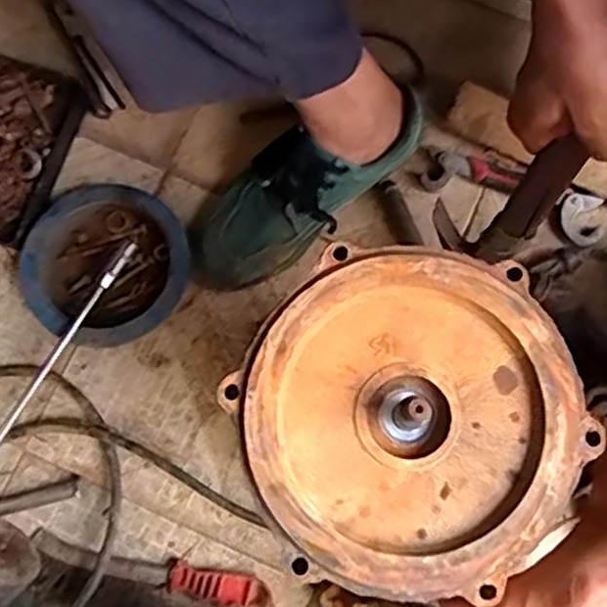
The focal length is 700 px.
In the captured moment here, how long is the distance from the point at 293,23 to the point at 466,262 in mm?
237

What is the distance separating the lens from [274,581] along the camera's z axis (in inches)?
25.00

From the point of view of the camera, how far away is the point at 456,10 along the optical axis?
0.757 m

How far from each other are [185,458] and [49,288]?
0.693 feet

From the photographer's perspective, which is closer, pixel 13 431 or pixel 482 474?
pixel 482 474

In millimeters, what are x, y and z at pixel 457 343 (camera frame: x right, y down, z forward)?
(69, 18, 312)

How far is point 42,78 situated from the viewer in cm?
73.7

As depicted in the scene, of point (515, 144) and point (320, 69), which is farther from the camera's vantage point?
point (515, 144)

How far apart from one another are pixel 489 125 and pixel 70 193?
0.415 metres

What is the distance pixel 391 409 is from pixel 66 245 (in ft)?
1.571

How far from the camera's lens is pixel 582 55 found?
38.4 cm

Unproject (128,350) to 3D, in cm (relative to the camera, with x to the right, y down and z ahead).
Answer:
(-16.9, 4.6, 68.7)

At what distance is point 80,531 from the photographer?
0.660 metres

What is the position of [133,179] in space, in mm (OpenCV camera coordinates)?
(-173, -126, 727)

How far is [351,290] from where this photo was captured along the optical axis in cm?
31.1

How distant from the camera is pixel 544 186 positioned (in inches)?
19.14

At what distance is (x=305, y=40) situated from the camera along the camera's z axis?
19.05 inches

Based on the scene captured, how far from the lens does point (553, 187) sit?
49.0 centimetres

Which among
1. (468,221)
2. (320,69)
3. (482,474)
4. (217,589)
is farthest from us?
(468,221)

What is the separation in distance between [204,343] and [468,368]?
0.414 metres

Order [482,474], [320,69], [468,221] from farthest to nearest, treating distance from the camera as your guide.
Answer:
[468,221]
[320,69]
[482,474]

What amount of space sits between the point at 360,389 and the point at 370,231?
1.323 feet

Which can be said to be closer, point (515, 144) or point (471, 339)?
point (471, 339)
